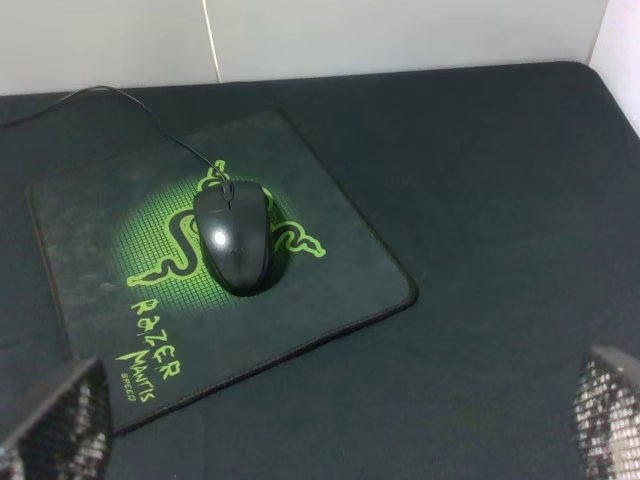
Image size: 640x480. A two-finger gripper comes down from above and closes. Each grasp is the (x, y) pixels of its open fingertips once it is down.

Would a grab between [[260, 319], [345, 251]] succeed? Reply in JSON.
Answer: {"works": false, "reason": "misses"}

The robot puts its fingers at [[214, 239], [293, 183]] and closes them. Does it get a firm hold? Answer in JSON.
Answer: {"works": false, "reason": "finger_hits_object"}

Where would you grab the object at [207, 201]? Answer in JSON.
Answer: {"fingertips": [[186, 246], [284, 228]]}

